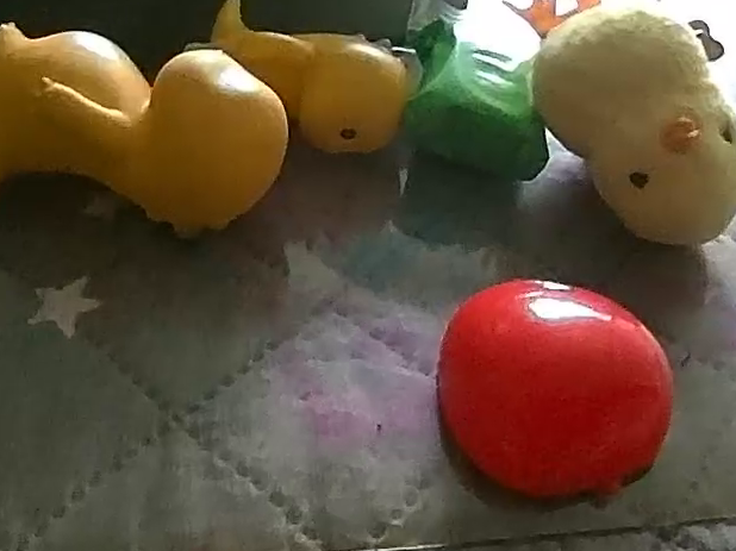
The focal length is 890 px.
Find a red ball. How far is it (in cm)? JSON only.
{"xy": [556, 388], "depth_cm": 18.6}
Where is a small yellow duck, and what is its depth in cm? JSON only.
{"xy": [330, 85], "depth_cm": 25.5}
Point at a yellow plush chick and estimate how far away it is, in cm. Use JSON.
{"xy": [652, 120], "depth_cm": 22.4}
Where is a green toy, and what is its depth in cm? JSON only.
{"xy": [479, 114], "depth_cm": 25.4}
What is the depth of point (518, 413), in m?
0.19
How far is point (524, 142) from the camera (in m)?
0.26
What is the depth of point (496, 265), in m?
0.25
